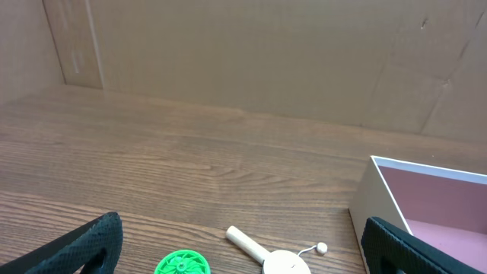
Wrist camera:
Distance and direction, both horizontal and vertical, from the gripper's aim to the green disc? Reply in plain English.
0.06 meters to the left and 0.14 meters down to line up with the green disc.
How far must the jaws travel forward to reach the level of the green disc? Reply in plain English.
It's 0.09 meters.
